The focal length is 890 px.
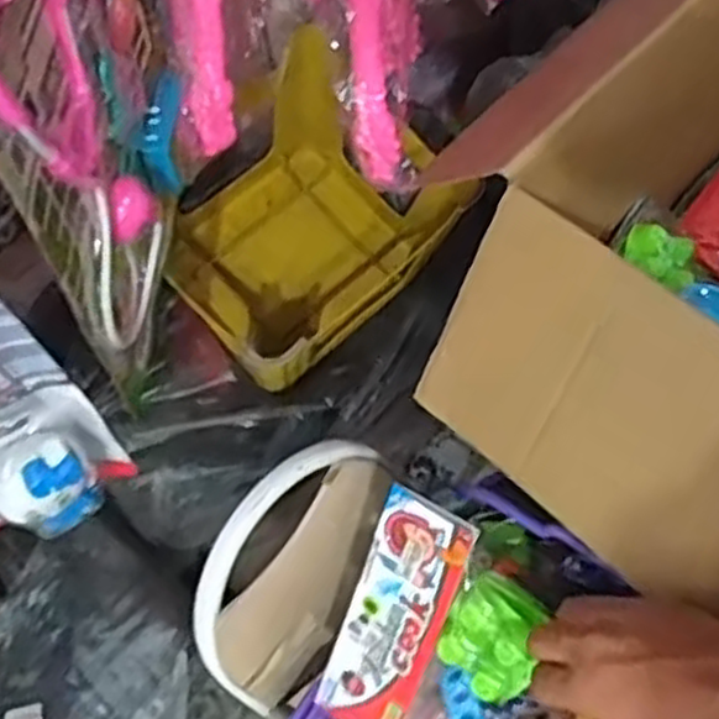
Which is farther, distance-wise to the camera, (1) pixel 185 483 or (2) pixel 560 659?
(1) pixel 185 483

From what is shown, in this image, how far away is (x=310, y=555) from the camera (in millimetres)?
755

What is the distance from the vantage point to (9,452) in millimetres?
564

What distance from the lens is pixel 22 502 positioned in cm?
57.6

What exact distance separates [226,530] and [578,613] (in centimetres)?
28.3

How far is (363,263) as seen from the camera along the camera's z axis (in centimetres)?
108.4

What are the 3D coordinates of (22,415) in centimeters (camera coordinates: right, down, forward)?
(-19.7, 2.9, 56.1)

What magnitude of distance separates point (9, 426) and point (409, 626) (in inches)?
11.47

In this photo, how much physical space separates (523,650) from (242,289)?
0.598 m

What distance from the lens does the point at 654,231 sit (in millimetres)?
720

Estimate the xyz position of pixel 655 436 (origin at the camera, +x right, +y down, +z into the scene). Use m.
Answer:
(0.172, 0.044, 0.513)

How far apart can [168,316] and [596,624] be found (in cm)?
62.8

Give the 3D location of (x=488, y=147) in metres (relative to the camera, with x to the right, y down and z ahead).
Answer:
(0.121, -0.199, 0.805)

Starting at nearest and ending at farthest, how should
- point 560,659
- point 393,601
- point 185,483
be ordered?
point 560,659 < point 393,601 < point 185,483

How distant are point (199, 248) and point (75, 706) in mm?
478

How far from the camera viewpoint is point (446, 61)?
1.336m

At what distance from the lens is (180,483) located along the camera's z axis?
97.3 centimetres

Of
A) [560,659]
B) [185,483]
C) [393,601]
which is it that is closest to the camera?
[560,659]

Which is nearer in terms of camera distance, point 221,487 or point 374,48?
point 374,48

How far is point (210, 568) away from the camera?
0.711 meters

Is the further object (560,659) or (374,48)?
(374,48)

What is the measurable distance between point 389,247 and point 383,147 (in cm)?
39.2

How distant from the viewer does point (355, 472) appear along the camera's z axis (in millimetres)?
759
